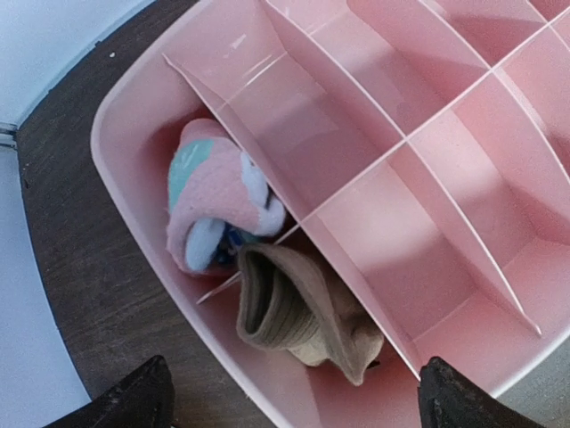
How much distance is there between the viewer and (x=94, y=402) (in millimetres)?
58

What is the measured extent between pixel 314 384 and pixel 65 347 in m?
0.305

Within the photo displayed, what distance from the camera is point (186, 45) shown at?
13.4 centimetres

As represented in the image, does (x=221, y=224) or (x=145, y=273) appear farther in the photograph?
(x=145, y=273)

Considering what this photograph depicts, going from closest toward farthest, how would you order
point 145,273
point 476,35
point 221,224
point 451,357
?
point 221,224 → point 451,357 → point 476,35 → point 145,273

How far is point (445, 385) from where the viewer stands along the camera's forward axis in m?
0.074

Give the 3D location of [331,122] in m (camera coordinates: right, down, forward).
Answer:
(0.025, -0.066, 0.188)

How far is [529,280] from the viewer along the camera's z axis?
0.137 meters

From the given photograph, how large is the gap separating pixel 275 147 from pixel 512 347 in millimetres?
183

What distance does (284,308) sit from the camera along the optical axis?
115mm

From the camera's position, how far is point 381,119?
0.128 metres

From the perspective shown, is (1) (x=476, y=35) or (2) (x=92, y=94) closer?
(1) (x=476, y=35)

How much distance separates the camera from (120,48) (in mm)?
229

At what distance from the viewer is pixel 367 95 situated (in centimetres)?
12.0

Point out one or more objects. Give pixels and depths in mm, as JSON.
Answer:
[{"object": "tan-brown sock", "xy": [298, 312], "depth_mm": 120}, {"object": "pink compartmented tray", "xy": [114, 152], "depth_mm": 140}]

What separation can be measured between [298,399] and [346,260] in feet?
0.272

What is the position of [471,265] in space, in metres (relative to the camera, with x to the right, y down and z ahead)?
(0.103, 0.024, 0.151)

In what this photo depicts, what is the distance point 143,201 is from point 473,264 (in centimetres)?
18.0
